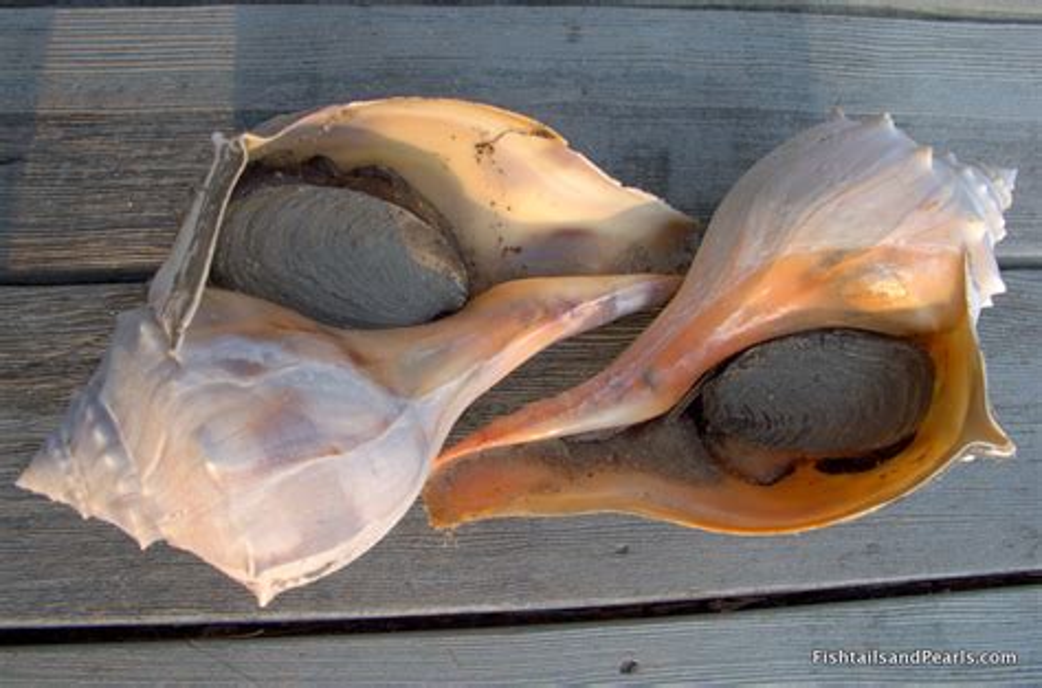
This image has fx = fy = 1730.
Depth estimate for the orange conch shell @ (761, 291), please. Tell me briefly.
About 51.8 cm from the camera.
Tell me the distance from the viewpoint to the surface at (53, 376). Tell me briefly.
Around 56.7 cm.
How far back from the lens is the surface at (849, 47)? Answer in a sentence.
It's 59.8 cm away.
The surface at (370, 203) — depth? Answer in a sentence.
It's about 51.7 cm away.
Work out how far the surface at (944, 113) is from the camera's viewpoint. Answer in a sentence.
The surface at (944, 113) sits about 60.2 cm away.
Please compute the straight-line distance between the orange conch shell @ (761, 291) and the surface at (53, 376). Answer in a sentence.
That's roughly 23.3 cm.
